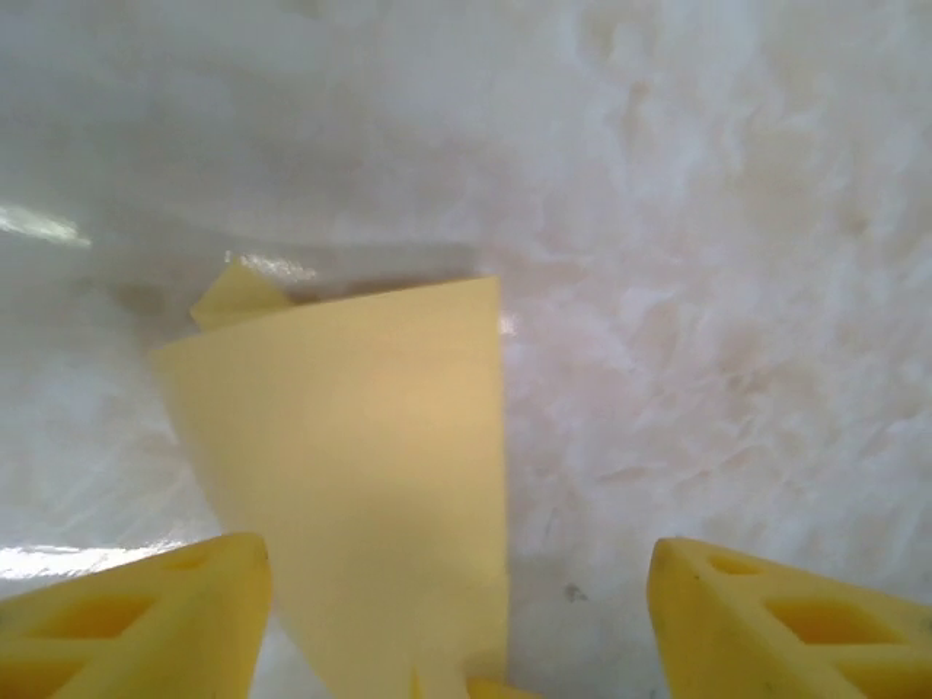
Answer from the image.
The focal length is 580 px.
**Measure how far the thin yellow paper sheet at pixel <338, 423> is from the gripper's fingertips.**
Around 6.8 cm

